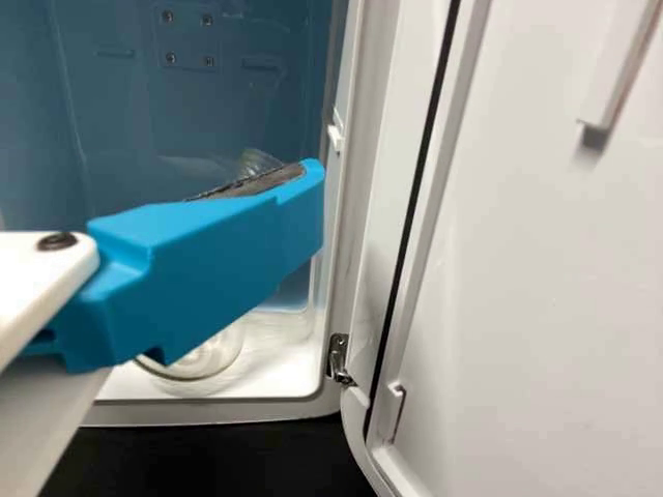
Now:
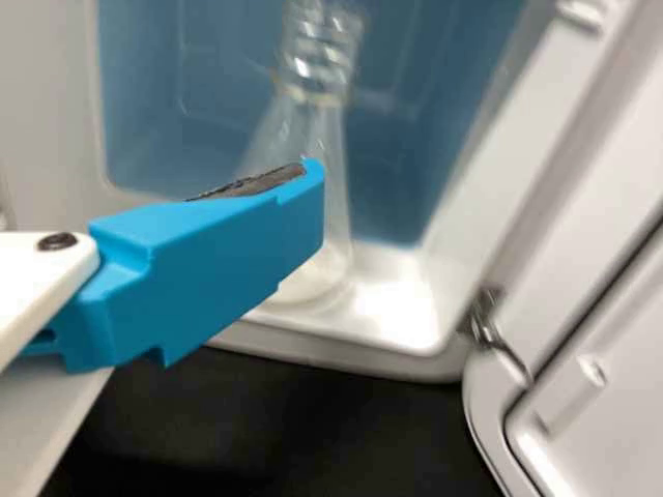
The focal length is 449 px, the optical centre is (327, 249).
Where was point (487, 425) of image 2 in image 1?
[357, 445]
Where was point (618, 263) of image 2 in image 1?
[387, 306]
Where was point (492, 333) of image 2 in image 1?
[343, 371]
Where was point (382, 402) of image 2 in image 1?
[280, 444]
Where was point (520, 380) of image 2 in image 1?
[365, 403]
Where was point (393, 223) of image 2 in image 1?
[287, 282]
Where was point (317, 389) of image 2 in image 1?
[222, 446]
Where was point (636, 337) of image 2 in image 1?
[411, 357]
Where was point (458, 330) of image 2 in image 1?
[326, 373]
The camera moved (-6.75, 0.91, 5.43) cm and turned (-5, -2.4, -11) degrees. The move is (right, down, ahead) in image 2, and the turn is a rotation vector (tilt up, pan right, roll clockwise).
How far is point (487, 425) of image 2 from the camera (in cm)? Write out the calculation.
In image 1: (357, 445)
Lens distortion: small
Without the rotation = (357, 445) rotated by (5, 2.4, 11) degrees = (341, 404)
Parallax in x = 341 − 487 = -146 px
Pixels from centre = 341 − 327 = 14 px
Depth = (focal length × move right − pixels from centre × move ahead) / parallax = (449 × (-6.75) − 14 × 5.43) / (-146) = (-3030.75 − 76.02) / (-146) = -3106.77 / (-146) = 21.3 cm
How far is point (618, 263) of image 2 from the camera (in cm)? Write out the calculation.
In image 1: (387, 306)
Lens distortion: small
Without the rotation = (387, 306) rotated by (5, 2.4, 11) degrees = (397, 279)
Parallax in x = 397 − 618 = -221 px
Pixels from centre = 397 − 327 = 70 px
Depth = (focal length × move right − pixels from centre × move ahead) / parallax = (449 × (-6.75) − 70 × 5.43) / (-221) = (-3030.75 − 380.1) / (-221) = -3410.85 / (-221) = 15.4 cm
